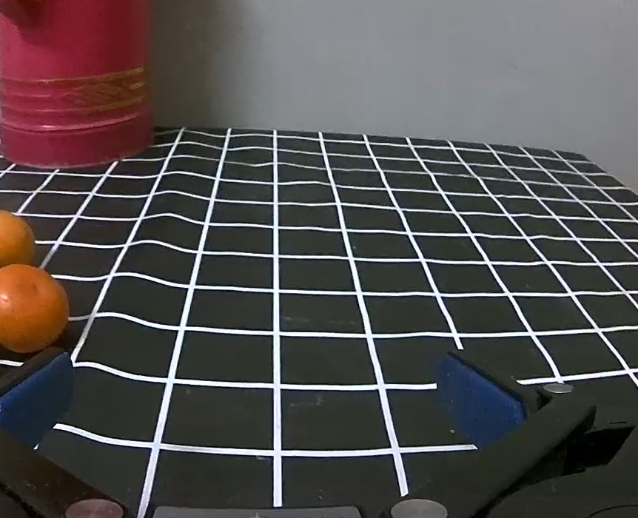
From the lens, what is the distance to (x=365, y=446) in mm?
215

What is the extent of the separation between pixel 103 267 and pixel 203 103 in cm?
31.2

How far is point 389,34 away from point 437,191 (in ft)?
0.656

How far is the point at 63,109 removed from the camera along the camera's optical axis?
411mm

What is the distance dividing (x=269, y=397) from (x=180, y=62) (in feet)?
1.402

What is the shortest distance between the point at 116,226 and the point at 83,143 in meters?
0.127

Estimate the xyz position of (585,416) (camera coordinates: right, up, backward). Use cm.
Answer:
(4.4, -2.6, -8.1)

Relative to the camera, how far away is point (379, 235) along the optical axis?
380 mm

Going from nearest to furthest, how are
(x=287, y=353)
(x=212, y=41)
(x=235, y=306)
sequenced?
1. (x=287, y=353)
2. (x=235, y=306)
3. (x=212, y=41)

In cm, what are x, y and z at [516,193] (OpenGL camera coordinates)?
(18.1, 5.7, -47.8)

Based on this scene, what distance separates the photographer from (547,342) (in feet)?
0.938

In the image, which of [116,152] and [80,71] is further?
[116,152]

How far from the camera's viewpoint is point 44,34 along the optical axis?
37.7cm

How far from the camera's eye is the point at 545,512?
0.189 feet

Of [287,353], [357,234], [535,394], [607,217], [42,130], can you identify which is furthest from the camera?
[607,217]

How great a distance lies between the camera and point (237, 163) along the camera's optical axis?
0.473 meters

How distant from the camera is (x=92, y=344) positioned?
24.3cm

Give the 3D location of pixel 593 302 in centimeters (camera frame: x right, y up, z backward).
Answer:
(17.8, -3.0, -32.5)

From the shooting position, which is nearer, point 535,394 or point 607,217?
point 535,394

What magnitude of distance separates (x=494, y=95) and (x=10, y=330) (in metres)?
0.549

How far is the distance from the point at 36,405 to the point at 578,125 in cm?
66.7

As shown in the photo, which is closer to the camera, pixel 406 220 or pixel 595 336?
pixel 595 336

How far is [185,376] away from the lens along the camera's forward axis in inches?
9.40
